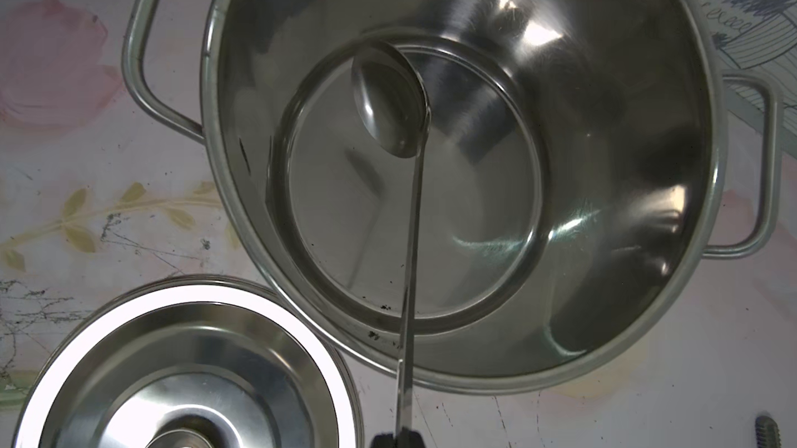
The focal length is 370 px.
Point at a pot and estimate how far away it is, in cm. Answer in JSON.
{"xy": [540, 16], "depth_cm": 28.1}
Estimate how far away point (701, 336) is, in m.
0.374
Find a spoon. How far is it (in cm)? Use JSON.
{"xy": [388, 88], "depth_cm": 23.4}
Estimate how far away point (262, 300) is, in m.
0.319
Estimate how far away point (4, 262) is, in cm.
29.7
